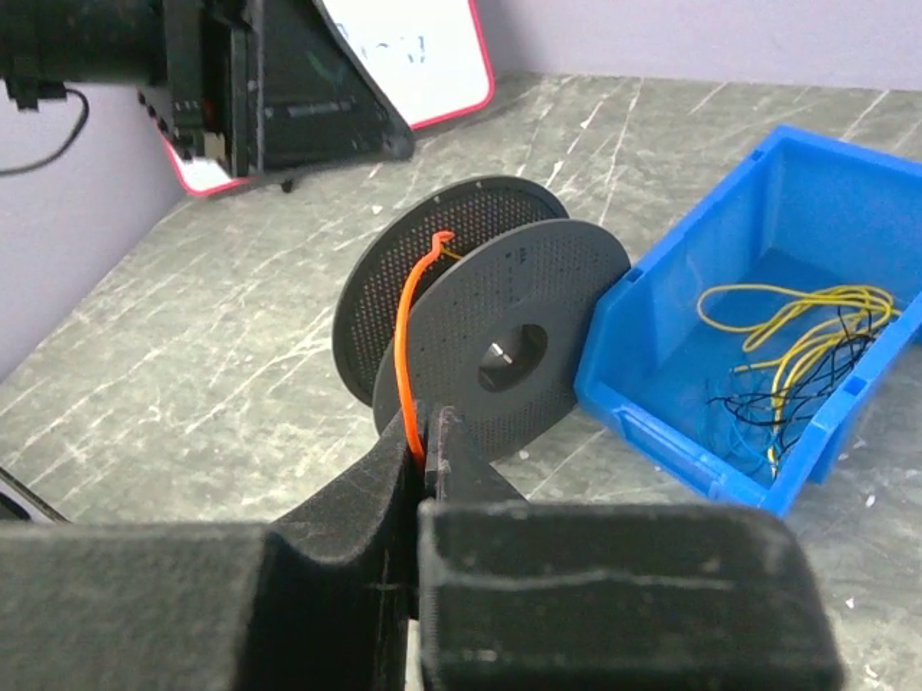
If you crop this photo from the top edge downward, is the dark grey two-disc spool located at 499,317 the last of the two to be cut away, compared with the perforated disc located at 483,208?
A) no
B) yes
B
To centre the blue bin located at 826,215, which direction would be counterproductive to pan, right or left?
A) left
B) right
A
